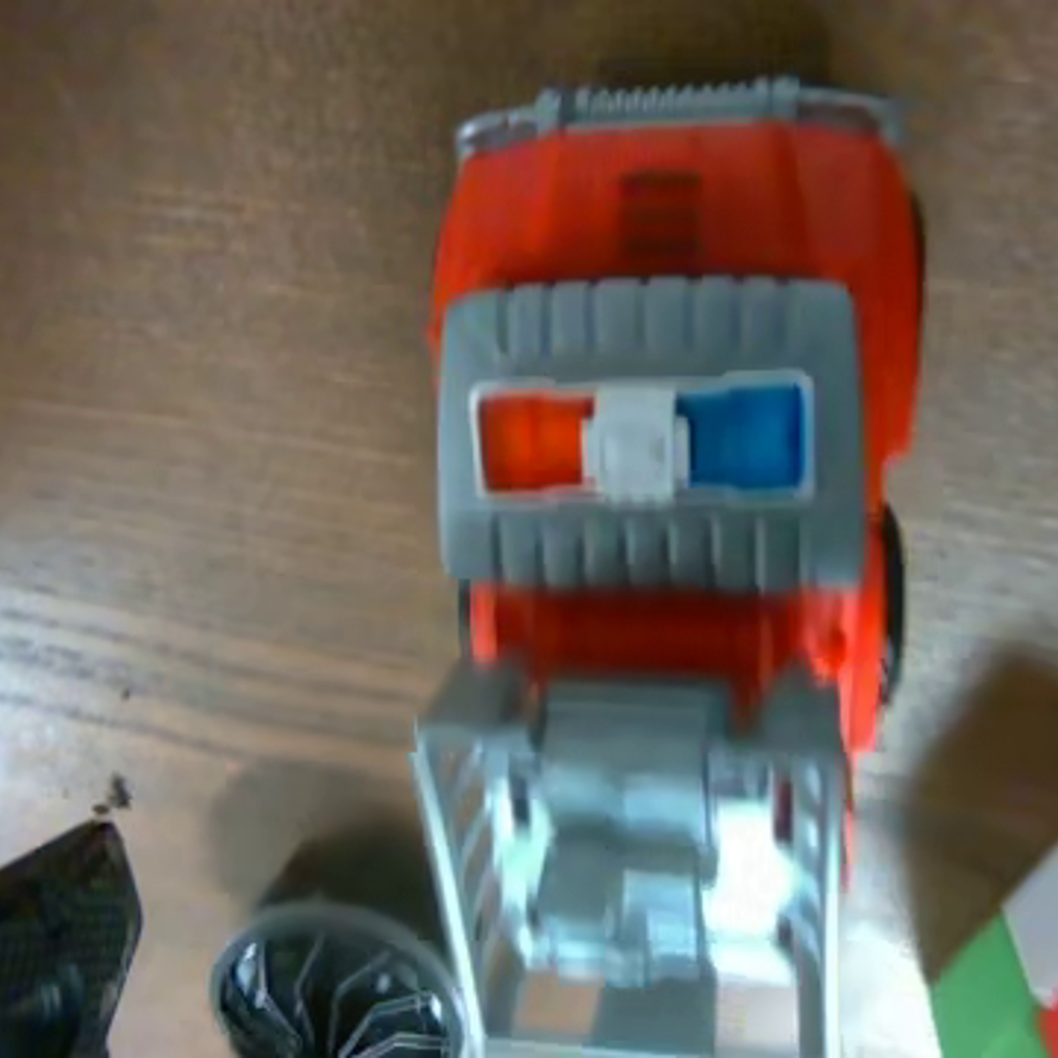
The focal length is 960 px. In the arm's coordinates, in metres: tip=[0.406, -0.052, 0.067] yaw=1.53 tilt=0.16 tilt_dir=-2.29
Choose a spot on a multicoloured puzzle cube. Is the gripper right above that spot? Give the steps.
Multicoloured puzzle cube: pixel (1033, 1000)
Where the gripper would land: (600, 848)
Offset right in the image ≈ 0.069 m
Offset up in the image ≈ -0.066 m
Image right, in the arm's axes = (cos(yaw), sin(yaw)) = (cos(1.53), sin(1.53)) = (0.041, 0.999)
Image up, in the arm's axes = (-sin(yaw), cos(yaw)) = (-0.999, 0.041)
Move = offset right × image right + offset up × image up = 0.069 × (0.041, 0.999) + (-0.066) × (-0.999, 0.041) = (0.069, 0.066) m
Goal = tip + move = (0.406, -0.052) + (0.069, 0.066) = (0.475, 0.014) m
Length of the move = √(0.069² + 0.066²) = 0.095 m
Lined up (within 0.02 m)? 0.095 ≥ 0.02, so no
